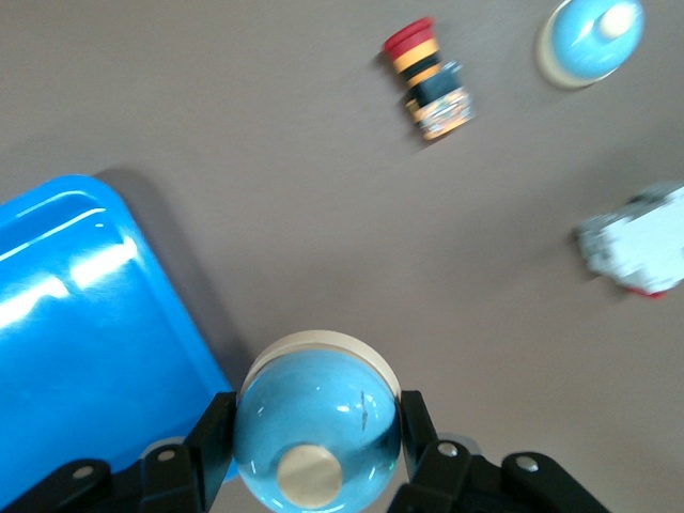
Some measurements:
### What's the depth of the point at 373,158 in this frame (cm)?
Around 32.4 cm

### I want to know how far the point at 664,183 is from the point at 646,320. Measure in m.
Around 0.117 m

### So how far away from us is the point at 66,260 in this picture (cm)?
Around 32.2 cm

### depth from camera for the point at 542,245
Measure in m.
Around 0.342 m

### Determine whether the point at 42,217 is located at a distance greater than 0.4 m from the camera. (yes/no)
No

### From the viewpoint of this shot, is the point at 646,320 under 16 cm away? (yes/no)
No

